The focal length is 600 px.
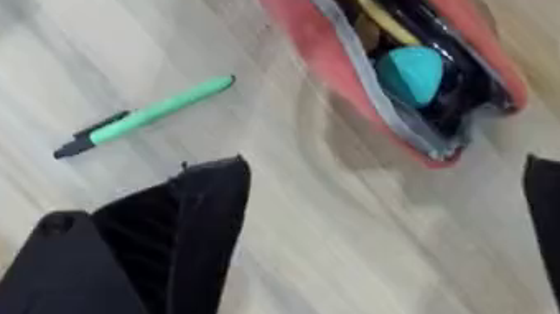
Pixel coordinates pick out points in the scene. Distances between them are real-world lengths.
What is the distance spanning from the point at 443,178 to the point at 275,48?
14.9cm

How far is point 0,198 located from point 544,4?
0.42 metres

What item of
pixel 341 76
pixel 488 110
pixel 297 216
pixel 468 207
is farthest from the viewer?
pixel 297 216

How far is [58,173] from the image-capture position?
48.4 cm

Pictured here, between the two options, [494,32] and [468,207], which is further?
[468,207]

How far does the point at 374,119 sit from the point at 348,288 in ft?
0.56

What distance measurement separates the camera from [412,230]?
1.424ft

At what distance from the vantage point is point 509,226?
1.364ft

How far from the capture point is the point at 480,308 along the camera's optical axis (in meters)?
0.44

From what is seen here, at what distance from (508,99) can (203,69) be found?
21.2 centimetres

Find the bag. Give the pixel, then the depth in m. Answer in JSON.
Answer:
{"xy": [320, 10], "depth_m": 0.315}

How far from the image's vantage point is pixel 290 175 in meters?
0.44

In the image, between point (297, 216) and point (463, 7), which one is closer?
point (463, 7)

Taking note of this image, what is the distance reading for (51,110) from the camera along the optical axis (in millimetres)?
471

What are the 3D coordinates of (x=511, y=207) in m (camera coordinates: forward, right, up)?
(0.412, 0.165, -0.037)

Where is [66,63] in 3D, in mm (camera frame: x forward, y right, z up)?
(458, -149, 68)

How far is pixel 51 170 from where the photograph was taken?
485 millimetres

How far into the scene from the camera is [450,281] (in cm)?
43.8
